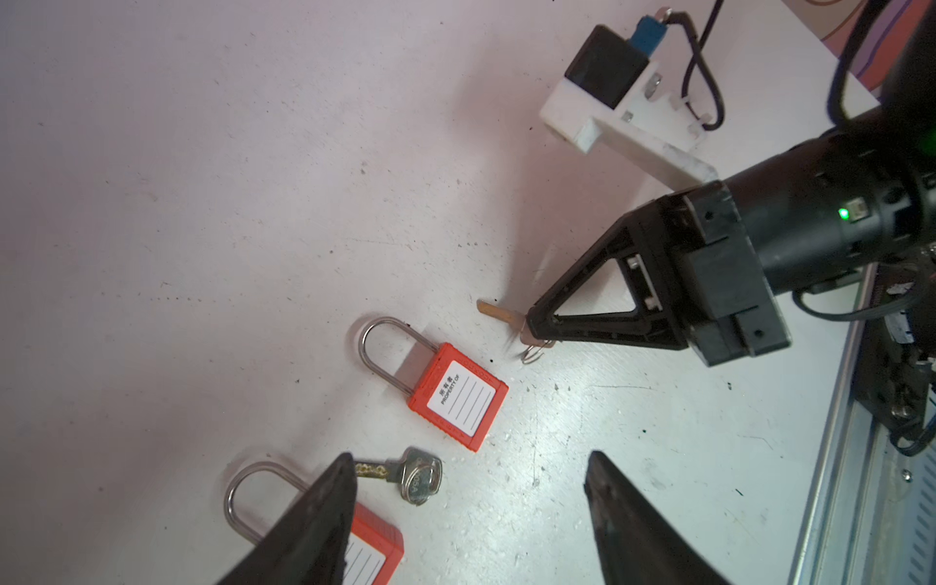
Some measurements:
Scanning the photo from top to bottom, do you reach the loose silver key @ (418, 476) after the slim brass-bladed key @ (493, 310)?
yes
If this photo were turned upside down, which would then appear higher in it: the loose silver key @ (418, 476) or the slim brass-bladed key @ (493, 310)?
the loose silver key
